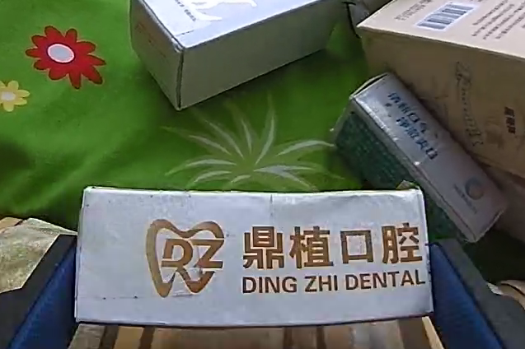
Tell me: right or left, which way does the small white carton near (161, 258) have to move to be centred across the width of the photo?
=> Right
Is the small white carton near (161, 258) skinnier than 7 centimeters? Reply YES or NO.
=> YES
